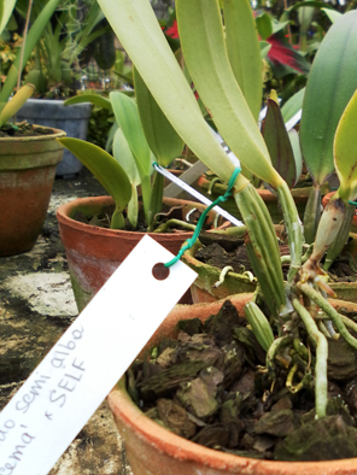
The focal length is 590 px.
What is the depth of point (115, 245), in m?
0.415
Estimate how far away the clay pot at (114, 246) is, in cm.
47.7
